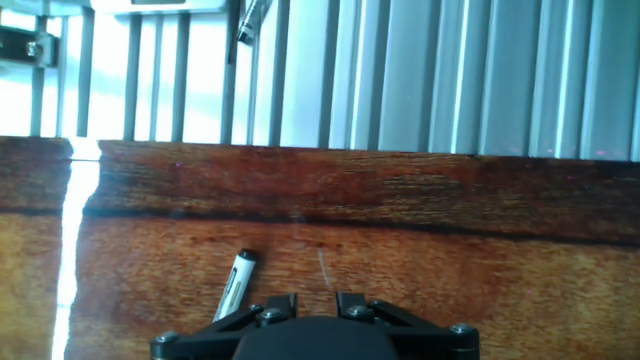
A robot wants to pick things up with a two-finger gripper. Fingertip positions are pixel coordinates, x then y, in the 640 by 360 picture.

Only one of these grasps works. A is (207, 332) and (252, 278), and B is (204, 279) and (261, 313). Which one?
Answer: B

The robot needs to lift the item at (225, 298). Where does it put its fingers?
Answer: [[218, 273], [260, 290]]

